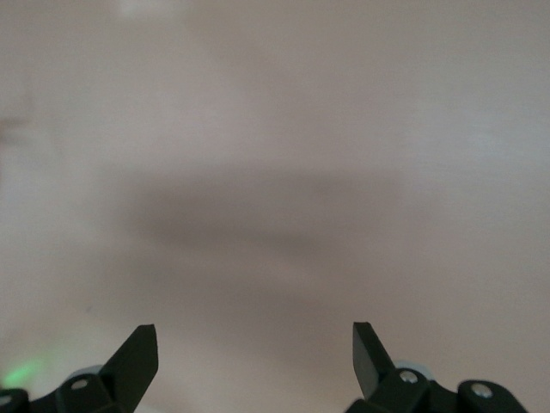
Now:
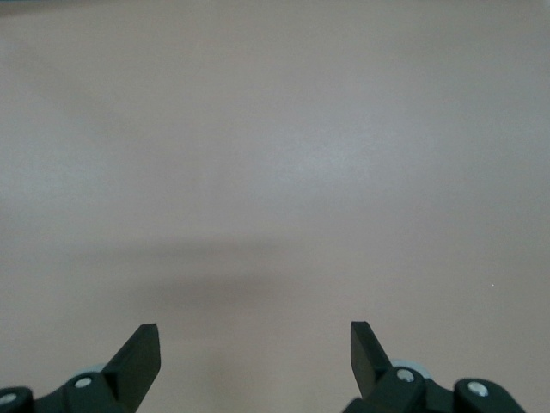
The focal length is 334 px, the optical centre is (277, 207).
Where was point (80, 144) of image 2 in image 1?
[253, 136]
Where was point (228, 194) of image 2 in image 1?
[439, 235]
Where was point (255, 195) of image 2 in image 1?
[483, 245]
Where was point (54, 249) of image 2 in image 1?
[208, 252]
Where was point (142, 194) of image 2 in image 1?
[318, 210]
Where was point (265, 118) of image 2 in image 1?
[533, 131]
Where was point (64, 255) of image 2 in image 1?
[217, 261]
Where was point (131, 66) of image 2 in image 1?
[334, 36]
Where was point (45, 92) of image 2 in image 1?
[223, 66]
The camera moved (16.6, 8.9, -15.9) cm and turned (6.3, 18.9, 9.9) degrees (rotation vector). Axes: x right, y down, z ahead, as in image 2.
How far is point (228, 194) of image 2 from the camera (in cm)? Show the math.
Match in image 1: (439, 235)
Lens distortion: small
Without the rotation = (439, 235) rotated by (-6.3, -18.9, -9.9) degrees = (324, 251)
Disparity in x = 324 − 228 = 96 px
Pixels from centre = 324 − 277 = 47 px
Depth = (focal length × move right − pixels from centre × move ahead) ÷ disparity = (334 × 16.6 − 47 × (-15.9)) ÷ 96 = (5544.4 − (-747.3)) ÷ 96 = 6291.7 ÷ 96 = 65.5 cm
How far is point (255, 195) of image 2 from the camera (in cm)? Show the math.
Match in image 1: (483, 245)
Lens distortion: small
Without the rotation = (483, 245) rotated by (-6.3, -18.9, -9.9) degrees = (360, 252)
Disparity in x = 360 − 255 = 105 px
Pixels from centre = 360 − 277 = 83 px
Depth = (focal length × move right − pixels from centre × move ahead) ÷ disparity = (334 × 16.6 − 83 × (-15.9)) ÷ 105 = (5544.4 − (-1319.7)) ÷ 105 = 6864.1 ÷ 105 = 65.4 cm
